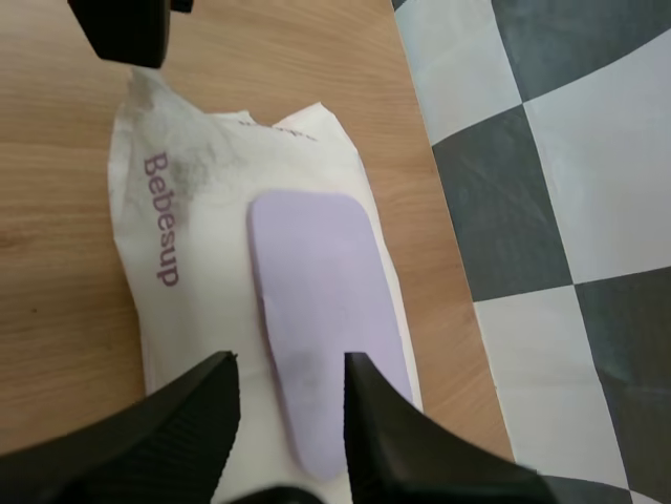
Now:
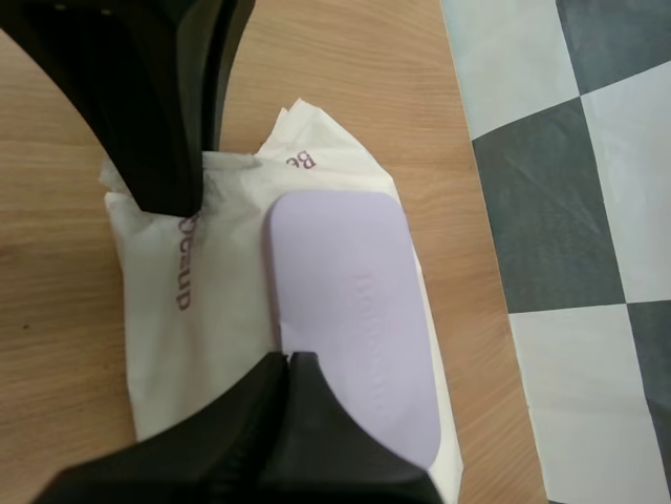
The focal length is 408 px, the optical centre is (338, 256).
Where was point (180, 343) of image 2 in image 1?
[184, 312]
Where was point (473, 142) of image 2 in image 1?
[432, 147]
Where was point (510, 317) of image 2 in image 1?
[474, 305]
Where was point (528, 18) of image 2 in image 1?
[475, 36]
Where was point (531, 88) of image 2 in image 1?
[480, 97]
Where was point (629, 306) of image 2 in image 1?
[576, 286]
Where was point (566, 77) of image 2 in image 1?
[510, 86]
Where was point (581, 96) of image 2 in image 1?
[523, 103]
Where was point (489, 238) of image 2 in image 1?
[451, 234]
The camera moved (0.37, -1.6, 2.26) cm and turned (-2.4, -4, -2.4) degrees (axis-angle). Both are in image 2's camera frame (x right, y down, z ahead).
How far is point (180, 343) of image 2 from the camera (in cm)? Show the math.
Match in image 1: (184, 312)
Lens distortion: small
Without the rotation = (184, 312) rotated by (2.4, 4, 2.4) degrees = (215, 288)
Disparity in y = 288 - 343 = -55 px
Pixels from centre = 288 - 256 = 32 px
Depth = (focal length · move down - pixels from centre · move ahead) / disparity = (408 · (-1.6) - 32 · 2.26) / (-55) = (-652.8 - 72.32) / (-55) = -725.12 / (-55) = 13.2 cm
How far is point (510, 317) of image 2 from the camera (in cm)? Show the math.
Match in image 1: (474, 305)
Lens distortion: small
Without the rotation = (474, 305) rotated by (2.4, 4, 2.4) degrees = (504, 295)
Disparity in y = 295 - 317 = -22 px
Pixels from centre = 295 - 256 = 39 px
Depth = (focal length · move down - pixels from centre · move ahead) / disparity = (408 · (-1.6) - 39 · 2.26) / (-22) = (-652.8 - 88.14) / (-22) = -740.94 / (-22) = 33.7 cm
